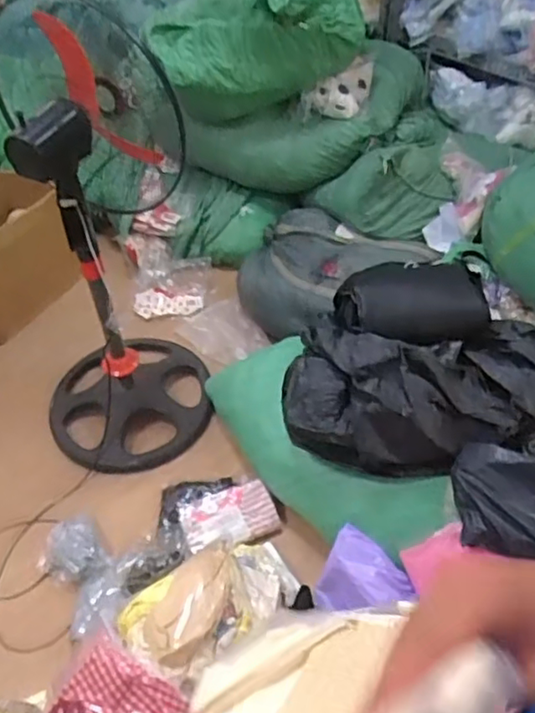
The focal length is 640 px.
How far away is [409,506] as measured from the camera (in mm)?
1367

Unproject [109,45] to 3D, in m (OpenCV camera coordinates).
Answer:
(-0.637, -1.252, 2.500)

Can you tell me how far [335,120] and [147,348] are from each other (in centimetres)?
91.3

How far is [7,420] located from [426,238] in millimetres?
1360

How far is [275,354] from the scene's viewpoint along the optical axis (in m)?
1.674

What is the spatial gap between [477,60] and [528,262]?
1.081 m

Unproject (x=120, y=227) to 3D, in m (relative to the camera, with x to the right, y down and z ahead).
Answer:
(-0.501, -0.440, 2.135)

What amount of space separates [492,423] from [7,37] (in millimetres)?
1868

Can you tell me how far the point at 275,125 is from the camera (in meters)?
2.013

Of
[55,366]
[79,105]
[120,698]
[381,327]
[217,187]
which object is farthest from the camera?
[217,187]

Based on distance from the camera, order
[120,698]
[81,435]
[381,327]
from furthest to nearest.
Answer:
1. [81,435]
2. [381,327]
3. [120,698]

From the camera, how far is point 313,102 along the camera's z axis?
1.962 m

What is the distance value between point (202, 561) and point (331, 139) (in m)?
1.357

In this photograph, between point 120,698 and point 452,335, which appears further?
point 452,335

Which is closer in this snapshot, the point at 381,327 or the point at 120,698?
the point at 120,698

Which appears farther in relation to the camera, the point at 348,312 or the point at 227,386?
the point at 227,386

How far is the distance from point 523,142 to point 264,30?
89.1 centimetres

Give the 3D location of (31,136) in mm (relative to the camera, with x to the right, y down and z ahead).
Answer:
(-476, -443, 1254)

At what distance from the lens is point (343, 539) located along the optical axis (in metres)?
1.360

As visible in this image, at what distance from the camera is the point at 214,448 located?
1653mm

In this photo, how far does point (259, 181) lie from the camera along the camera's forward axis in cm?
215.7

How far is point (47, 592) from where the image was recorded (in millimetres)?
1462

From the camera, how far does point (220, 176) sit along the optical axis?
2.163 m
